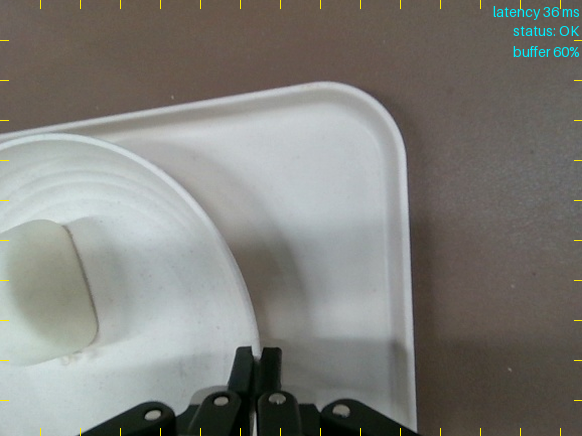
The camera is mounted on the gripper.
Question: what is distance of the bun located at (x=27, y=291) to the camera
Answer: 6.3 in

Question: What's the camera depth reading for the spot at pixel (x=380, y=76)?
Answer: 6.4 in

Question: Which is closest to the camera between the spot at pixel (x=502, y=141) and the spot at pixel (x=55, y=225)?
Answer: the spot at pixel (x=502, y=141)

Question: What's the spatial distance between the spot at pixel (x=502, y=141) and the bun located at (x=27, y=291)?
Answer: 7.9 in

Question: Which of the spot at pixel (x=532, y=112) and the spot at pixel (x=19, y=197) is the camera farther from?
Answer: the spot at pixel (x=19, y=197)

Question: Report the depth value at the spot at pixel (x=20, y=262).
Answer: 6.4 in

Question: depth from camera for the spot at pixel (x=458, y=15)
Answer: 6.1 in

